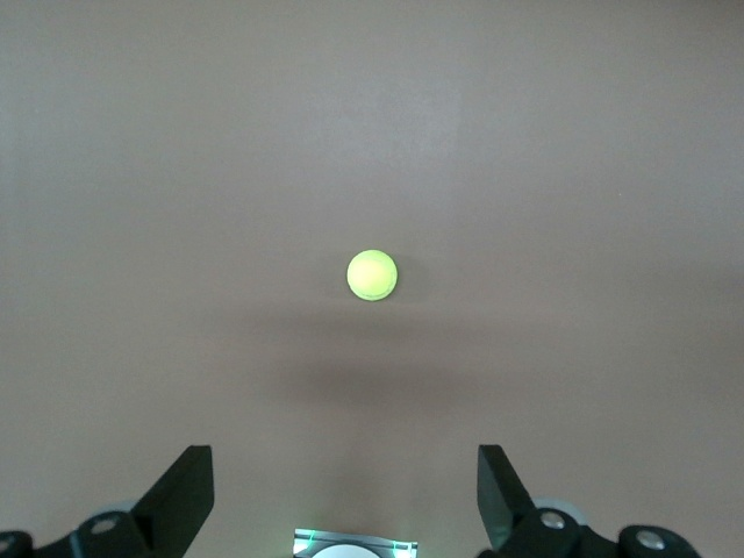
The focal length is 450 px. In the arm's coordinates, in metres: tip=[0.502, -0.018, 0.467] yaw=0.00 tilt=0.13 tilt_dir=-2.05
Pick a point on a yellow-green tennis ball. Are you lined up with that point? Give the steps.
Yellow-green tennis ball: at (373, 272)
Where the gripper would land: (387, 265)
Gap right in the image ≈ -0.017 m
Gap up in the image ≈ -0.007 m
Image right, in the arm's axes = (cos(yaw), sin(yaw)) = (cos(0.00), sin(0.00)) = (1.000, 0.000)
Image up, in the arm's axes = (-sin(yaw), cos(yaw)) = (0.000, 1.000)
Move = gap right × image right + gap up × image up = -0.017 × (1.000, 0.000) + (-0.007) × (0.000, 1.000) = (-0.017, -0.007) m
Goal = tip + move = (0.502, -0.018) + (-0.017, -0.007) = (0.485, -0.025) m
Length of the move = √((-0.017)² + (-0.007)²) = 0.018 m
Lined up (within 0.02 m)? 0.018 < 0.02, so yes
